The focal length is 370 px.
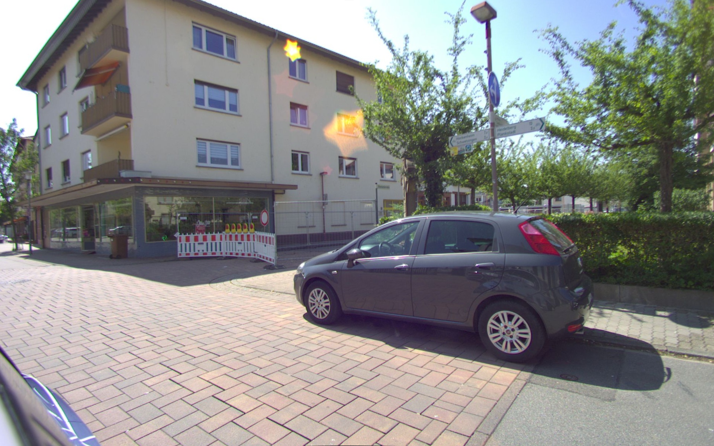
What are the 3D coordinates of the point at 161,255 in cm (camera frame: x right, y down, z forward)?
(-875, 151, 1709)

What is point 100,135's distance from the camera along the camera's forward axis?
1889cm

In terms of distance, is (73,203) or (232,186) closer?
(232,186)

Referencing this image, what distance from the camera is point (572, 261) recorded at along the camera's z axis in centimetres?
350

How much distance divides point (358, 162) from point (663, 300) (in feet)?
72.5

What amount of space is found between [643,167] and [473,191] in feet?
88.5

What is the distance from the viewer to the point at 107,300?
7230mm

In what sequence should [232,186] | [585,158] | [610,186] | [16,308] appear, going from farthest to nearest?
[610,186], [585,158], [232,186], [16,308]

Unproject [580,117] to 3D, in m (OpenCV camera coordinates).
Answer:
(3.63, -1.60, 5.88)

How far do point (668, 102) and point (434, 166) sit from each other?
4046 mm

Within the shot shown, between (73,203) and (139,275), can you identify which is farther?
(73,203)

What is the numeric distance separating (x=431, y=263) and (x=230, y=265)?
405 inches

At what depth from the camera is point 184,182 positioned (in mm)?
16436

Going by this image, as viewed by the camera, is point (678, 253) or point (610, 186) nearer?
point (678, 253)

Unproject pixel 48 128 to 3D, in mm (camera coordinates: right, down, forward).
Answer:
(-20983, -6264, 25731)

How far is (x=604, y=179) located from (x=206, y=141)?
25.3 m

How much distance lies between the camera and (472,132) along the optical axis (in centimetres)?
673

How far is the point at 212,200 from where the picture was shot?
20.4 meters

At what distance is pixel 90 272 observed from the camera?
11.6m

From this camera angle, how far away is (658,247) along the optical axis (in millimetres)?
5190

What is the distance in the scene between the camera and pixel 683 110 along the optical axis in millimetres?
5609

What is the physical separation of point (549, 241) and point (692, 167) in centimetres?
3800

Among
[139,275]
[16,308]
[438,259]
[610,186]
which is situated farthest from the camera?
[610,186]
